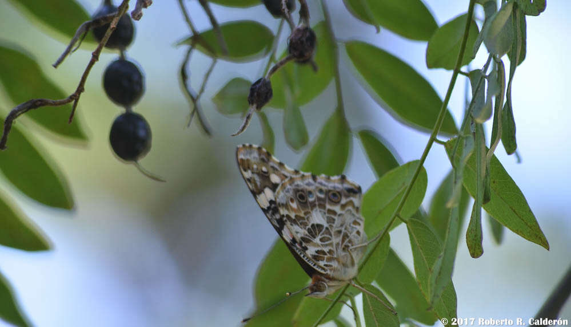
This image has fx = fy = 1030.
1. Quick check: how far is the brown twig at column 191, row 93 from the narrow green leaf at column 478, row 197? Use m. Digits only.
0.080
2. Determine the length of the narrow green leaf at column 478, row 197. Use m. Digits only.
0.023
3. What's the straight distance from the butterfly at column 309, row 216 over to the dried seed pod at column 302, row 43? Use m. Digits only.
0.038
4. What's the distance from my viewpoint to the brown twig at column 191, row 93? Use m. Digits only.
0.230
